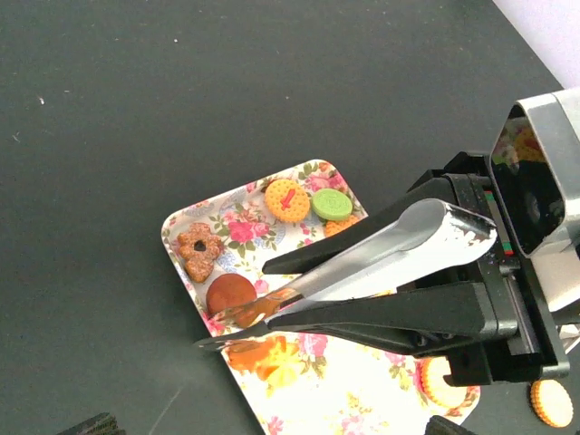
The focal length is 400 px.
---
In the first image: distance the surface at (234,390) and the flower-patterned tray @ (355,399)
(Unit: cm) 11.2 cm.
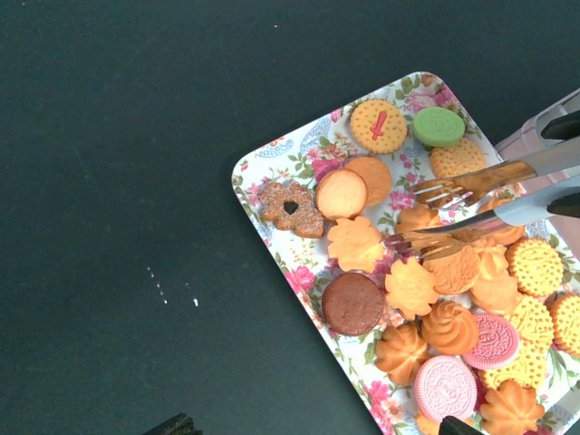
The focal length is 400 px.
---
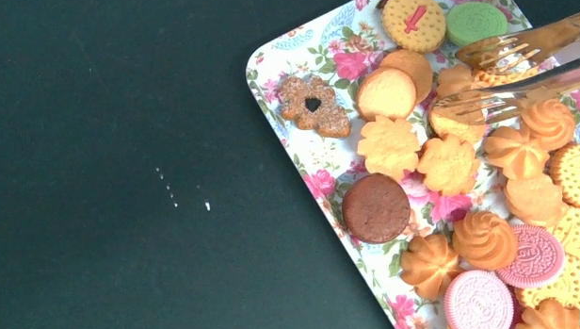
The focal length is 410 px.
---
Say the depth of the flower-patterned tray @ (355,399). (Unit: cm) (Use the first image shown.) 35.2 cm.
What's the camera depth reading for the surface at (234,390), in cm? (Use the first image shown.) 31.8 cm.
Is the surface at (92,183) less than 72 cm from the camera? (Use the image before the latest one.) Yes.
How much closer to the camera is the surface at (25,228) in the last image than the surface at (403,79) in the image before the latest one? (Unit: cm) 8.0 cm.
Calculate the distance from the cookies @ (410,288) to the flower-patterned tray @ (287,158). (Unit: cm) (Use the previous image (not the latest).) 13.8 cm.
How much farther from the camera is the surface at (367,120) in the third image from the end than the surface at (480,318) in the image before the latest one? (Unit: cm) 24.5 cm.
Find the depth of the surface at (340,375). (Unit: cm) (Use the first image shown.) 35.6 cm.
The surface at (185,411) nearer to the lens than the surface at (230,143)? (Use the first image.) Yes.
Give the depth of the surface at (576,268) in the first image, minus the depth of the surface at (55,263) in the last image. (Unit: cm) -11.3 cm.
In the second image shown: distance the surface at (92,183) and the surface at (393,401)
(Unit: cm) 27.0 cm.
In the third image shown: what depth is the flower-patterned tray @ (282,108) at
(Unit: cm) 28.2 cm.
